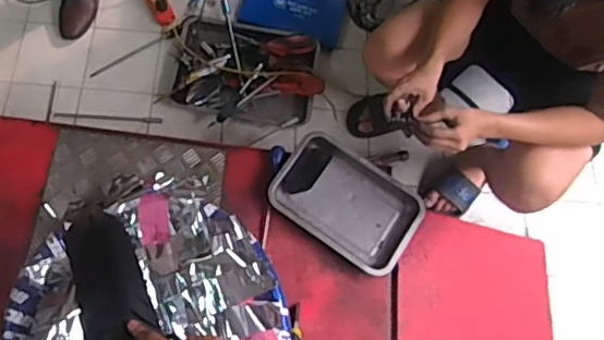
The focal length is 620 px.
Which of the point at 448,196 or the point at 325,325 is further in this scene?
the point at 448,196

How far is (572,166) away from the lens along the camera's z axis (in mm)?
1213

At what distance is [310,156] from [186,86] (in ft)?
1.335

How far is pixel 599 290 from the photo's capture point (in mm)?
1576

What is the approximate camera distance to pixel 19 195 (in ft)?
4.275

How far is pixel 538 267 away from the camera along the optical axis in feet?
5.137

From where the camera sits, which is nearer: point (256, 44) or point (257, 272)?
point (257, 272)

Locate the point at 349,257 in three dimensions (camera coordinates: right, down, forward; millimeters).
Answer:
(94, 181, 1365)

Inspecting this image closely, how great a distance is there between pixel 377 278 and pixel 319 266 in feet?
0.397

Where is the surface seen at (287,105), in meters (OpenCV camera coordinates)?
(-0.042, -0.172, 1.618)

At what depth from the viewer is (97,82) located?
159.4 centimetres

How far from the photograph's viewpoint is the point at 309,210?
4.537 feet

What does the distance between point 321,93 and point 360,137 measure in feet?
0.511

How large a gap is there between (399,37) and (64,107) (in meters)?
0.881

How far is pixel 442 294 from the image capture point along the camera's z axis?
141.5cm

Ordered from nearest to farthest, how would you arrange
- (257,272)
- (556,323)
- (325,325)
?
1. (257,272)
2. (325,325)
3. (556,323)

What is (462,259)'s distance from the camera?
1470 mm

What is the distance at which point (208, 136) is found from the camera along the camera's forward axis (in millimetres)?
1576

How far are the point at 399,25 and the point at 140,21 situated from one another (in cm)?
75.0

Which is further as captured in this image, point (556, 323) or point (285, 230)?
point (556, 323)

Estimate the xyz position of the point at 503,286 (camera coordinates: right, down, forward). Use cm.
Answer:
(44.1, 25.2, 150.0)

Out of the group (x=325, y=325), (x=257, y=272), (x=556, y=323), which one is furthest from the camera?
(x=556, y=323)

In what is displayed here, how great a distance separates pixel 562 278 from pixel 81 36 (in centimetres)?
135.2
